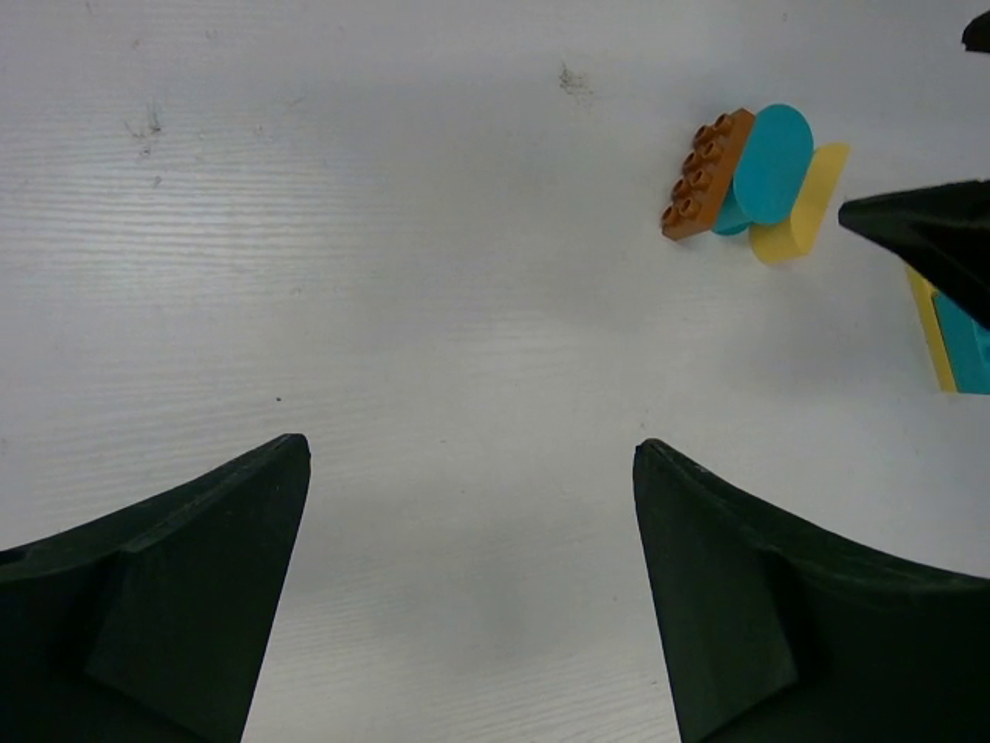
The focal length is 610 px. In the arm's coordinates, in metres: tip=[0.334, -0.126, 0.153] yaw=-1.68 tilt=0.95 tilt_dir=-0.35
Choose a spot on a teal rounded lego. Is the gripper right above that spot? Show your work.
Teal rounded lego: pixel (775, 161)
Going straight down, the gripper lands at: (385, 425)
Offset right in the image ≈ 0.183 m
Offset up in the image ≈ 0.131 m
Image right, in the arm's axes = (cos(yaw), sin(yaw)) = (cos(-1.68), sin(-1.68)) = (-0.109, -0.994)
Image up, in the arm's axes = (-sin(yaw), cos(yaw)) = (0.994, -0.109)
Move = offset right × image right + offset up × image up = 0.183 × (-0.109, -0.994) + 0.131 × (0.994, -0.109) = (0.110, -0.196) m
Goal = tip + move = (0.334, -0.126) + (0.110, -0.196) = (0.444, -0.322) m
Distance to move = √(0.110² + (-0.196)²) = 0.225 m
Lined up (within 0.02 m)? 0.225 ≥ 0.02, so no
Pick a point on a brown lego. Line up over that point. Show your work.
Brown lego: pixel (699, 192)
Going straight down, the gripper lands at: (385, 425)
Offset right in the image ≈ 0.146 m
Offset up in the image ≈ 0.114 m
Image right, in the arm's axes = (cos(yaw), sin(yaw)) = (cos(-1.68), sin(-1.68)) = (-0.109, -0.994)
Image up, in the arm's axes = (-sin(yaw), cos(yaw)) = (0.994, -0.109)
Move = offset right × image right + offset up × image up = 0.146 × (-0.109, -0.994) + 0.114 × (0.994, -0.109) = (0.097, -0.158) m
Goal = tip + move = (0.334, -0.126) + (0.097, -0.158) = (0.431, -0.284) m
Distance to move = √(0.097² + (-0.158)²) = 0.185 m
Lined up already (within 0.02 m)? 0.185 ≥ 0.02, so no
